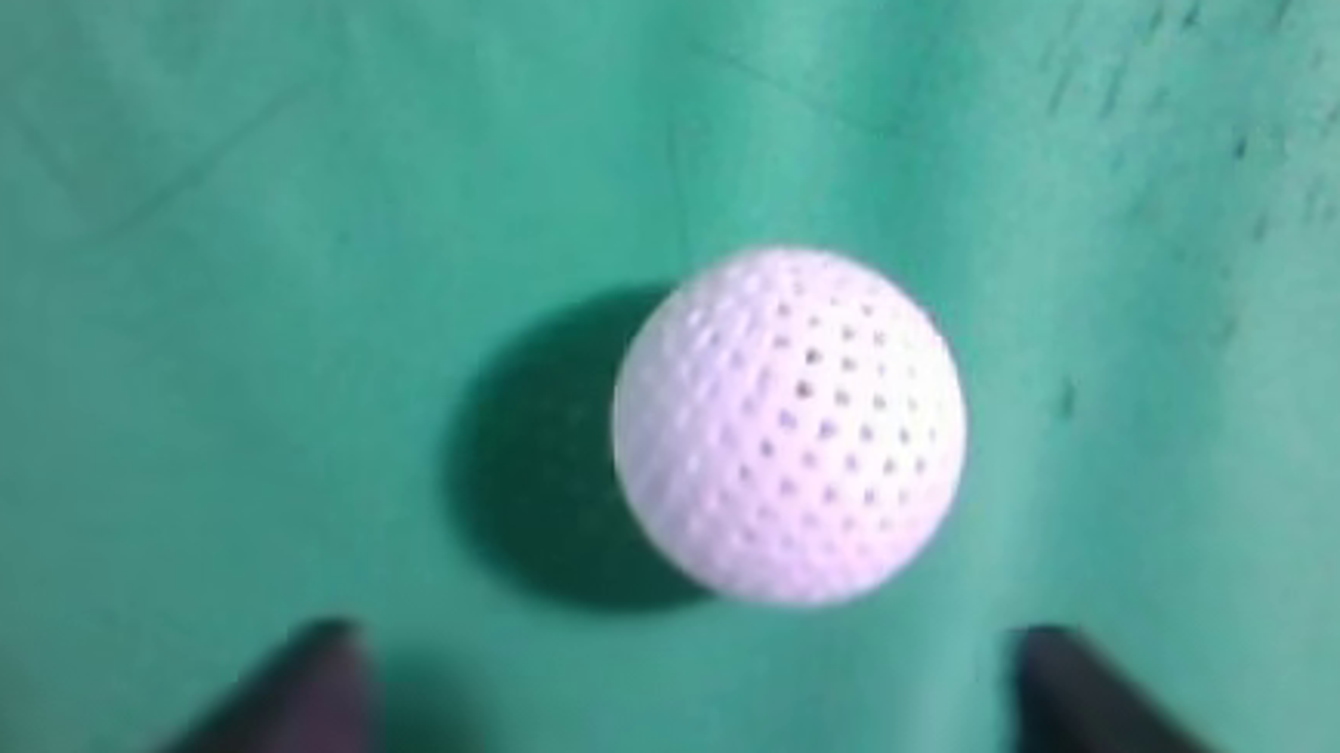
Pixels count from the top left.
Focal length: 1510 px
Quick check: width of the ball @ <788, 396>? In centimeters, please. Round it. 4 cm
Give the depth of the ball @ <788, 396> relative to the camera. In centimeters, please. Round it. 15 cm
